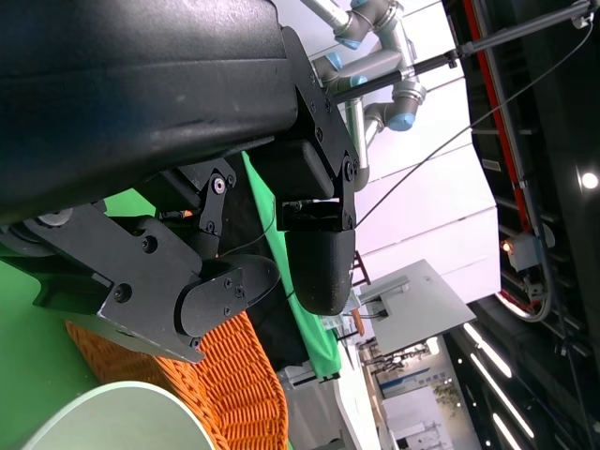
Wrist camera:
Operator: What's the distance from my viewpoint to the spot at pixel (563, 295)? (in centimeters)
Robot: 394.3 centimeters.
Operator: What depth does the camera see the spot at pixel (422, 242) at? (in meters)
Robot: 2.113 meters.
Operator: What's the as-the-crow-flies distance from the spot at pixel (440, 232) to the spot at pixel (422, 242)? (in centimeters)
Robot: 11.2 centimeters.
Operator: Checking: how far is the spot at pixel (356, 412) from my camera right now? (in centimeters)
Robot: 124.7 centimeters.
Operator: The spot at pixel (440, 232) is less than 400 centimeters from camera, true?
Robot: Yes.
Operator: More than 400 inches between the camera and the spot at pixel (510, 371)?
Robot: No.
